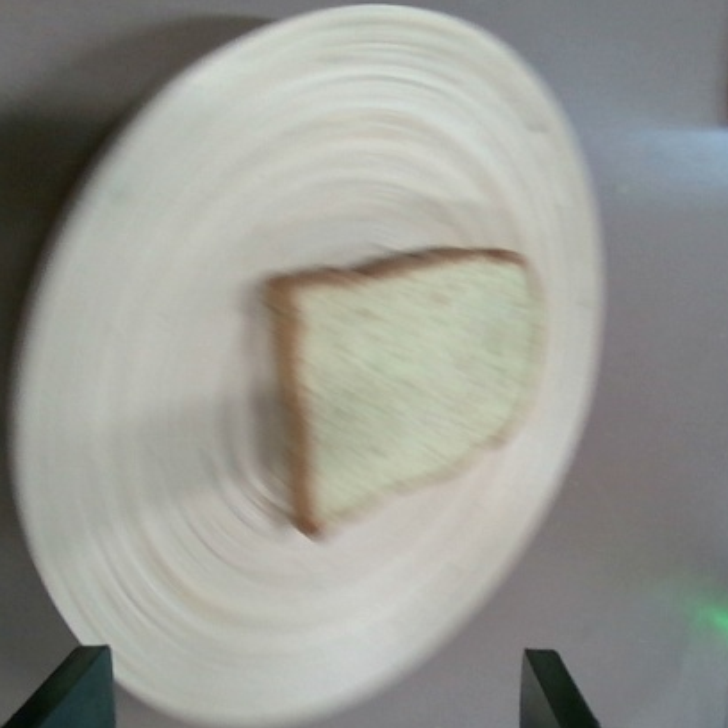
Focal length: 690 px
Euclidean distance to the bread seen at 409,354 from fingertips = 184 mm
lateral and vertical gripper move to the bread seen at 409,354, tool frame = right: 32 mm; up: 83 mm
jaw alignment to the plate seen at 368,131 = right: 13 mm; up: 173 mm
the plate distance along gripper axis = 135 mm
